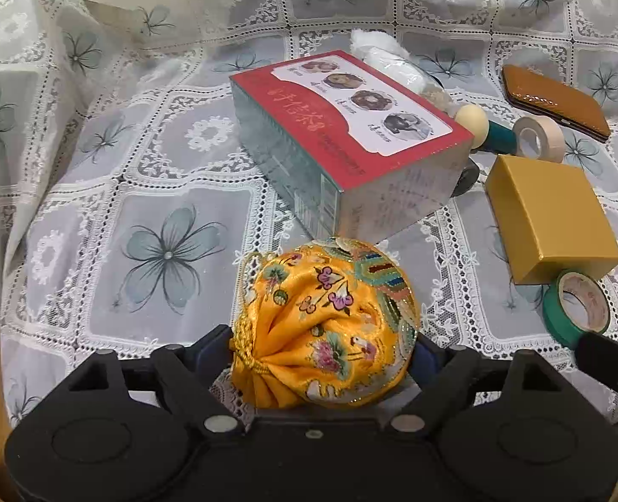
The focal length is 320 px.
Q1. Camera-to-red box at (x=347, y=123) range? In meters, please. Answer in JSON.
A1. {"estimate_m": 0.156}

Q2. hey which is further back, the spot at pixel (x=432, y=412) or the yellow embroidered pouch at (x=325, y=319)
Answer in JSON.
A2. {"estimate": "yellow embroidered pouch at (x=325, y=319)"}

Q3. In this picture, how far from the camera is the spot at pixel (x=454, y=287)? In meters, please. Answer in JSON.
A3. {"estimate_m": 0.170}

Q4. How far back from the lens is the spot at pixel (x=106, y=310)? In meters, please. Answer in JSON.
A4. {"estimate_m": 0.171}

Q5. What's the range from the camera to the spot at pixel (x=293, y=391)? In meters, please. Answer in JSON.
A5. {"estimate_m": 0.105}

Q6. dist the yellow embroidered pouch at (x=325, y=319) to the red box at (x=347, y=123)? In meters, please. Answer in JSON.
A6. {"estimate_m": 0.103}

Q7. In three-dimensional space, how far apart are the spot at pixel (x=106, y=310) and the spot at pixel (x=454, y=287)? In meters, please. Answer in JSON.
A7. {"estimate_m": 0.216}

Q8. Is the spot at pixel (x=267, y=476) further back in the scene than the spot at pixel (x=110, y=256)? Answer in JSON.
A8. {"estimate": false}

